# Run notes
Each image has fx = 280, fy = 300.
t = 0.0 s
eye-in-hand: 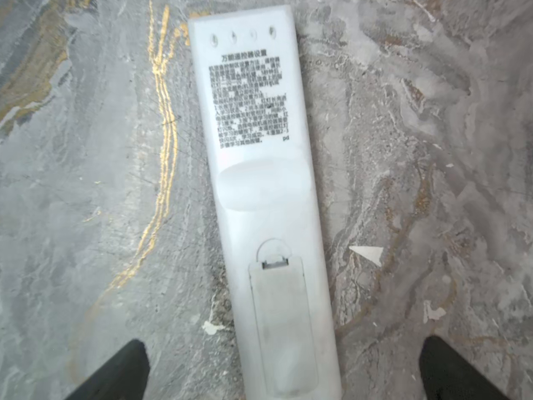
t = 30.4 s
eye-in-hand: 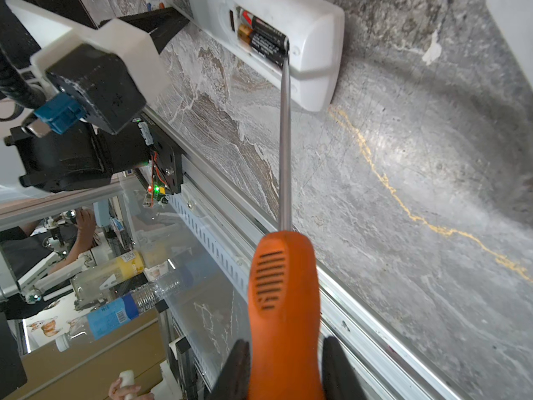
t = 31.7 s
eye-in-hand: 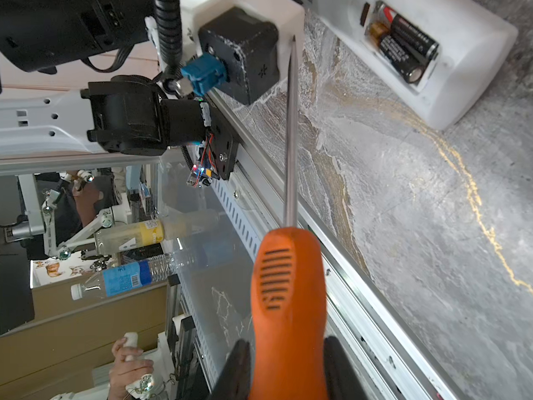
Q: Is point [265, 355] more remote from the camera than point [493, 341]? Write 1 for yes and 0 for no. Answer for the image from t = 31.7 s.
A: 0
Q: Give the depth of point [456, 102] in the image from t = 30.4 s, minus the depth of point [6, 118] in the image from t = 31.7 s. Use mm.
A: -209 millimeters
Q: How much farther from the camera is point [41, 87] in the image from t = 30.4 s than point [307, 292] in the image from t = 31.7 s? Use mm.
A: 80 millimeters
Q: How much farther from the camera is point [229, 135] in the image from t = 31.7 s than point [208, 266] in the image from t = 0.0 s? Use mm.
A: 213 millimeters
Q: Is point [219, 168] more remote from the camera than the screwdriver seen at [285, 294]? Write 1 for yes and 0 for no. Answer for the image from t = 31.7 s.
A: 1
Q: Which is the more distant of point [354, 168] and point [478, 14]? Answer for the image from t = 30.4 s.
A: point [354, 168]
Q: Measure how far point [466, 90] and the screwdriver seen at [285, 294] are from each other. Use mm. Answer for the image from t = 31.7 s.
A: 126 millimeters
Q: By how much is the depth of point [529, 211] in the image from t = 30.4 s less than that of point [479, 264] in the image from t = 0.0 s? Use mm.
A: 48 millimeters
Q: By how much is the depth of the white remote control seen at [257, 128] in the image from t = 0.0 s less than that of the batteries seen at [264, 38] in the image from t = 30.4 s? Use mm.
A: 27 millimeters
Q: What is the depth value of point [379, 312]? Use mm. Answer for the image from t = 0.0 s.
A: 155 millimeters
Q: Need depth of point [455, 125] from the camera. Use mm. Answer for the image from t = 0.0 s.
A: 145 millimeters
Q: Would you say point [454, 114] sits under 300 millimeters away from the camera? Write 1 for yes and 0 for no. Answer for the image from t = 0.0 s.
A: 1
